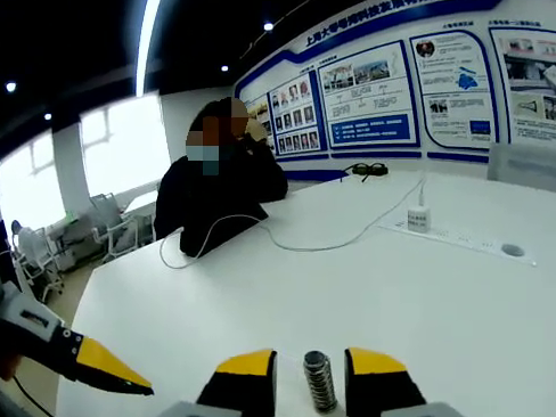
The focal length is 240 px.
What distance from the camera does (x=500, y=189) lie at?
501mm

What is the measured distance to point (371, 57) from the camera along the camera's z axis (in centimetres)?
196.7

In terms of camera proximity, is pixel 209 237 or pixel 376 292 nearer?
pixel 376 292

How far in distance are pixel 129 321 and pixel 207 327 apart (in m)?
0.138

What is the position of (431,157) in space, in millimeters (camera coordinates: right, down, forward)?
(1364, -507, 1826)

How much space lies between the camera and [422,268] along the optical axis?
0.253 m

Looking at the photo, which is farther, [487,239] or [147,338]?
[487,239]

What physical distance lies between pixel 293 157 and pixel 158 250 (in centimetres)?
324.5

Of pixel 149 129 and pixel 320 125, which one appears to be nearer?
pixel 320 125

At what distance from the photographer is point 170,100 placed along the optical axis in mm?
4063

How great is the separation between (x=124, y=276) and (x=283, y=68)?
139.32 inches

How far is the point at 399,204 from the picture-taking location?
514 millimetres

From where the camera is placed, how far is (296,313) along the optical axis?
231mm

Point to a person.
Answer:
(211, 184)

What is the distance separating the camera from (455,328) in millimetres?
147

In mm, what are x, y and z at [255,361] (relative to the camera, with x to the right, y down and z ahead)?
(-11, 59, 79)

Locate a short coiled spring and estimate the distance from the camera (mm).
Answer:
(319, 379), 106 mm

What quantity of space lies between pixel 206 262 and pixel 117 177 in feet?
14.711

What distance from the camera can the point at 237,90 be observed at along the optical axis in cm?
448.3
